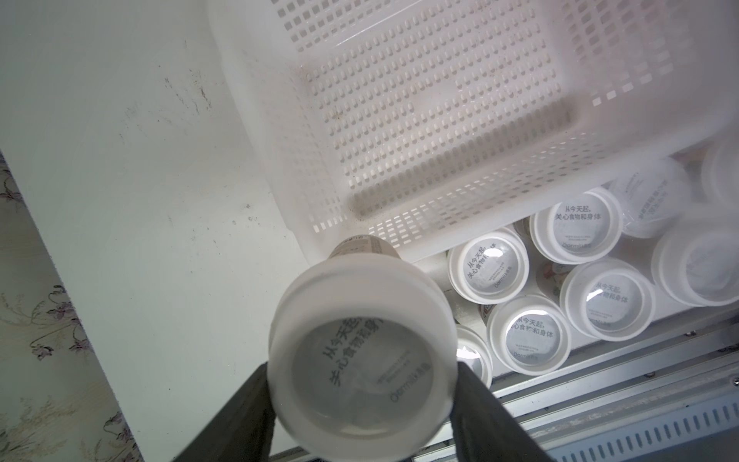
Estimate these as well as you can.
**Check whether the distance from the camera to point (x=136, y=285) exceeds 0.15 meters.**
Yes.

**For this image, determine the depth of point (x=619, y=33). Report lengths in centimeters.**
Roughly 23 centimeters.

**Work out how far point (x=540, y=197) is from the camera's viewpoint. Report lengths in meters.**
Roughly 0.20 meters.

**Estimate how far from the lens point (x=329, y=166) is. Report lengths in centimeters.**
Roughly 30 centimeters.

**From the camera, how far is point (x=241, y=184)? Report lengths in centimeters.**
Roughly 32 centimeters.

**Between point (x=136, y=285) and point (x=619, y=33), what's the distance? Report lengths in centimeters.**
Roughly 59 centimeters.

